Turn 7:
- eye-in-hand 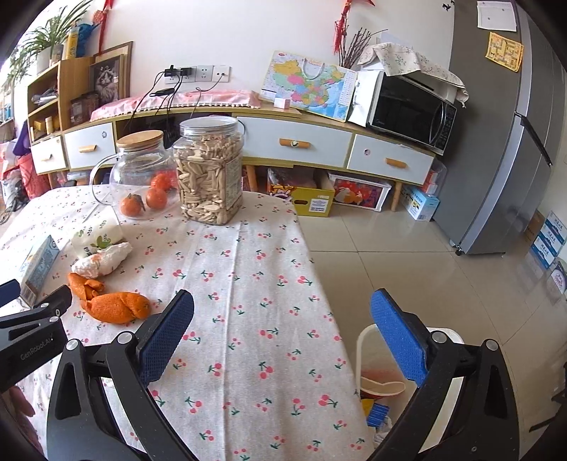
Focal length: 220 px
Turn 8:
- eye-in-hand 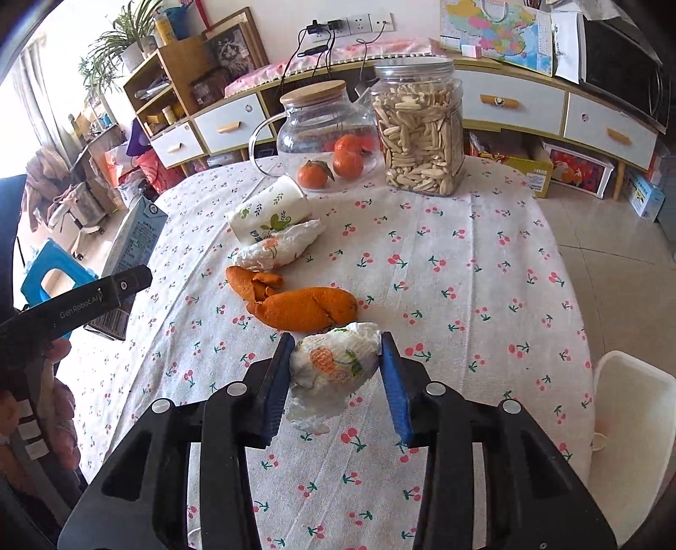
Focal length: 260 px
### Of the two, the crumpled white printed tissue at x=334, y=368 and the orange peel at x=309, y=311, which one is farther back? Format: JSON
{"result": "orange peel"}

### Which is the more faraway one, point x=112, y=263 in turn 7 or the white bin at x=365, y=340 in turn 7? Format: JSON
{"result": "white bin at x=365, y=340 in turn 7"}

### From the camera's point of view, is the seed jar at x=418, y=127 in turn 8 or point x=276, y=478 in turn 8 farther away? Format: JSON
{"result": "seed jar at x=418, y=127 in turn 8"}

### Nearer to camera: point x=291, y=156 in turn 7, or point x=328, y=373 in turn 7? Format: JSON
{"result": "point x=328, y=373 in turn 7"}

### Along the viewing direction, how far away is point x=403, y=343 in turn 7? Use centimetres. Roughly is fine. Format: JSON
{"result_cm": 7}

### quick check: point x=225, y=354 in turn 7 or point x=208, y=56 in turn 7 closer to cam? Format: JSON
{"result": "point x=225, y=354 in turn 7"}

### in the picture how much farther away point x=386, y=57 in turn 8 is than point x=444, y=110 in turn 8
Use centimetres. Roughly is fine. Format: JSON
{"result_cm": 37}

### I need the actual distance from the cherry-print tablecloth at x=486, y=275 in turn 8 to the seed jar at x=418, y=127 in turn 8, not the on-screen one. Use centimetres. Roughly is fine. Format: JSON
{"result_cm": 16}

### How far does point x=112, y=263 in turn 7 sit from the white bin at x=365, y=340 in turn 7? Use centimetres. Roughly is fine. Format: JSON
{"result_cm": 36}

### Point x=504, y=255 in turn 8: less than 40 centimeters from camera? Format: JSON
{"result": true}

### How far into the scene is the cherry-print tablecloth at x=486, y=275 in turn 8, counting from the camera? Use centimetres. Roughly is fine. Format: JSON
{"result_cm": 19}

